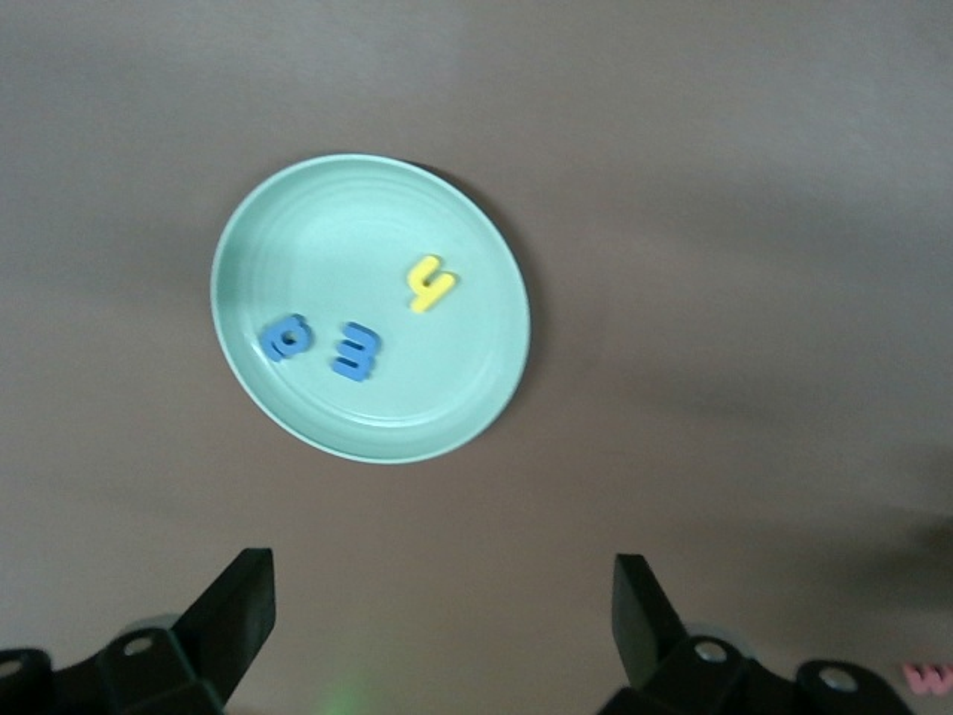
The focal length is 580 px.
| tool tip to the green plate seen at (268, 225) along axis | 20 centimeters |
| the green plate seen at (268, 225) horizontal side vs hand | left |
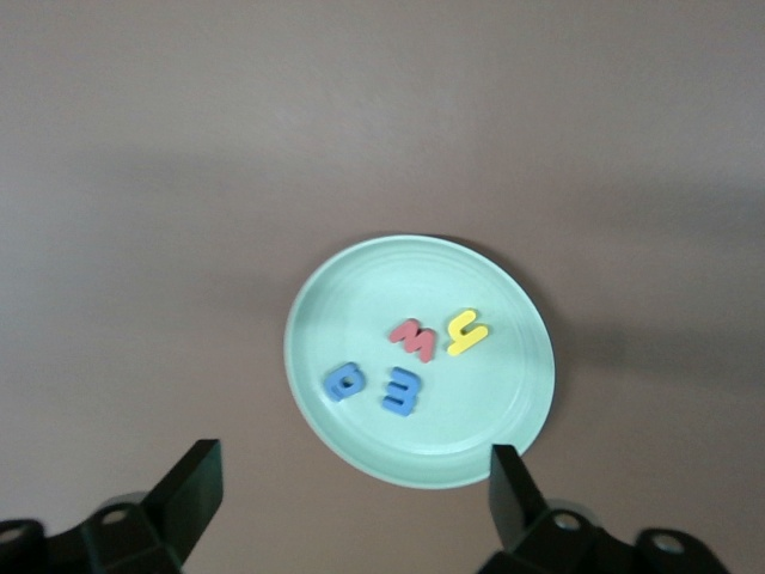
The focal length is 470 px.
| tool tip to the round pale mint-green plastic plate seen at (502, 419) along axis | 18 centimeters |
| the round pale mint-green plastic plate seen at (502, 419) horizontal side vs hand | right |
